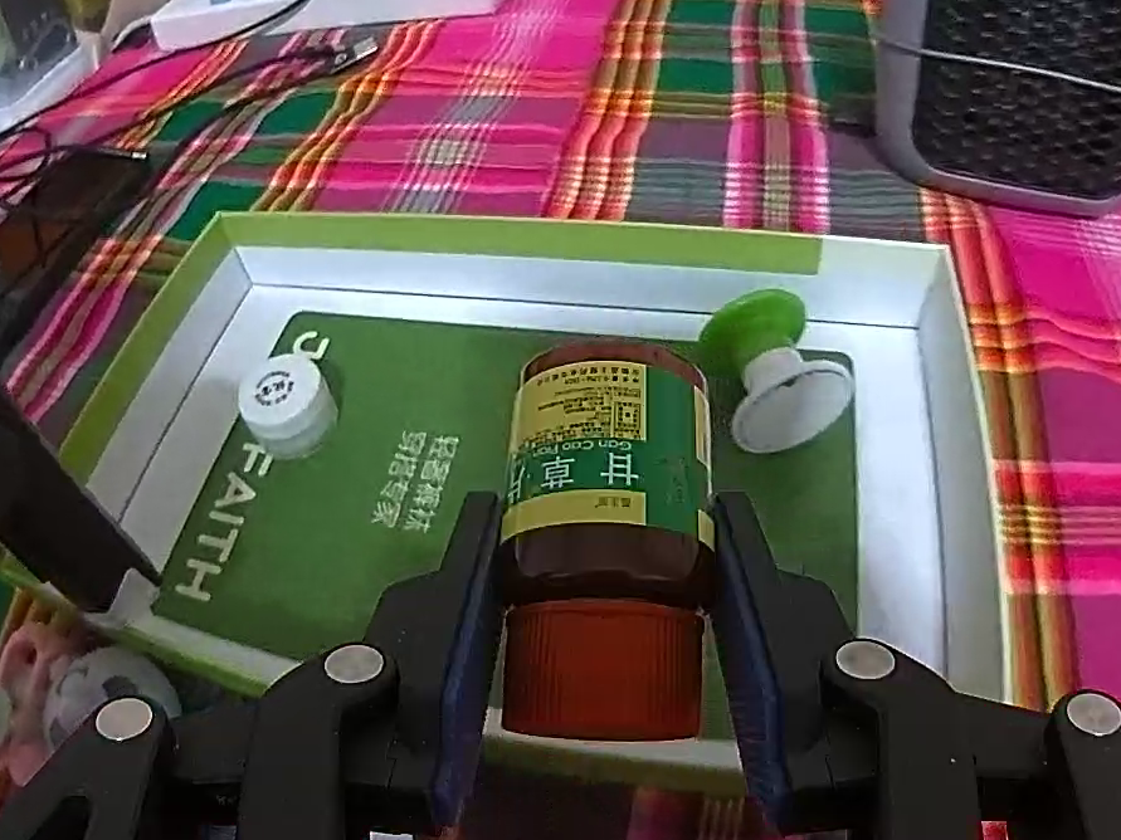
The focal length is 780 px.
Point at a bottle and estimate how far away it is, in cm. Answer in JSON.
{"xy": [607, 535], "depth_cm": 9.7}
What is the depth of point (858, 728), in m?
0.07
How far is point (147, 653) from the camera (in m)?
0.15
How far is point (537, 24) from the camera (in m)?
0.41
